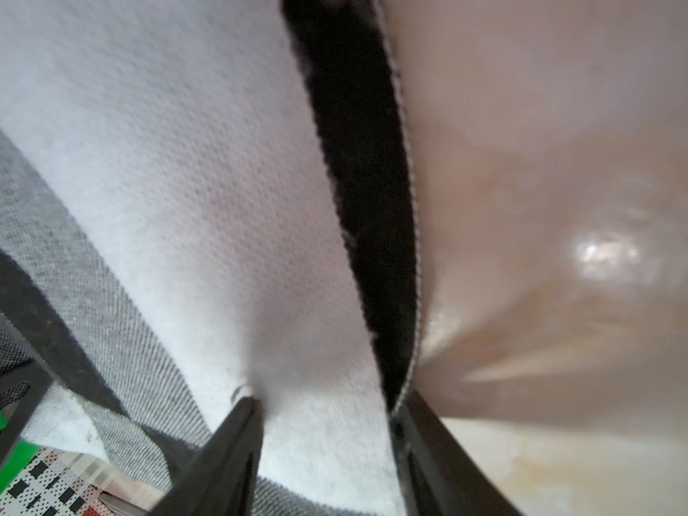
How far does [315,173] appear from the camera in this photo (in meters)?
0.066

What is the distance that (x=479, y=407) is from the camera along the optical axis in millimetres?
88

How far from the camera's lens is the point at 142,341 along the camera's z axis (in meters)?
0.106

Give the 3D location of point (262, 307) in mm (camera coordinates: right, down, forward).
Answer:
(-23, 13, 80)

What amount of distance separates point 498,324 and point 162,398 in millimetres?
132

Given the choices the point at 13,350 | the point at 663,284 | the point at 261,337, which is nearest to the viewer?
the point at 663,284

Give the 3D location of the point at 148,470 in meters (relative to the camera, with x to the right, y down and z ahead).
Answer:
(-0.128, 0.129, 0.179)

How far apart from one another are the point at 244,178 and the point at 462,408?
87mm

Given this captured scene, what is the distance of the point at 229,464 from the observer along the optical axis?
0.064 metres

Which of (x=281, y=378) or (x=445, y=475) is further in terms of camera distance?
(x=281, y=378)

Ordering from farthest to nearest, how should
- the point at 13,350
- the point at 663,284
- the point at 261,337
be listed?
the point at 13,350 → the point at 261,337 → the point at 663,284

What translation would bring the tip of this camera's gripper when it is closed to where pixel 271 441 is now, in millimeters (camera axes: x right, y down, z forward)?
(-19, 10, 5)

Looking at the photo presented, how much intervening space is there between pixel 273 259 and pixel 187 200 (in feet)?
0.083

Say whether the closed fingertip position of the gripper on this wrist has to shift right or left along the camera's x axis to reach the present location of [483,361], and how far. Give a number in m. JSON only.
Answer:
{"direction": "right", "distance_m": 0.044}

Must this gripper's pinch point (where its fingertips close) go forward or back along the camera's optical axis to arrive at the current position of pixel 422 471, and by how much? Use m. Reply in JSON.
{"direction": "back", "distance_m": 0.021}

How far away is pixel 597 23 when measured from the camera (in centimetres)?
4.5

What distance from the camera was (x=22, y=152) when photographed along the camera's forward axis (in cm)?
7.1

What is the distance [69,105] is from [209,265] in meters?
0.044

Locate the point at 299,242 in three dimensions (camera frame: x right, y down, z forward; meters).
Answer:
(-0.011, -0.004, 0.072)

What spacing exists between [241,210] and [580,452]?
0.108 meters

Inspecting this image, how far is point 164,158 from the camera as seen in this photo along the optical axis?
0.064m

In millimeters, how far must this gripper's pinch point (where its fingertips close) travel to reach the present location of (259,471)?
40

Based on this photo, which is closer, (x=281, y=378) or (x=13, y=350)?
(x=281, y=378)

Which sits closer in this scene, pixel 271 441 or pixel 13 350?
pixel 271 441

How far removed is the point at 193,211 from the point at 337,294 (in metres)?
0.042

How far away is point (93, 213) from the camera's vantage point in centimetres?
7.6

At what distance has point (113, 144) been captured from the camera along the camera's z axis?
0.062m
